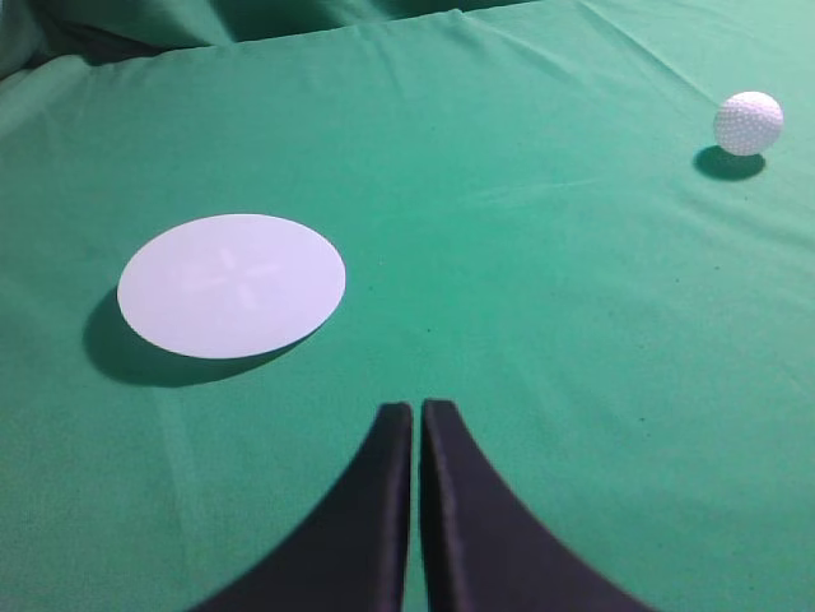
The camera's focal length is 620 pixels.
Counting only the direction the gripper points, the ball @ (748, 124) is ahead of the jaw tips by 30.3 centimetres.
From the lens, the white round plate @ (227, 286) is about 33.8 centimetres away.
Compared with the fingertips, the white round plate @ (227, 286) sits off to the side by 10.1 centimetres left.
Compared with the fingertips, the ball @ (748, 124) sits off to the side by 20.8 centimetres right.
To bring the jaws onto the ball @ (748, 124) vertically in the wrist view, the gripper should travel 2.5 centimetres up.
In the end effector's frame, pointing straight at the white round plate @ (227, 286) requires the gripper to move down.
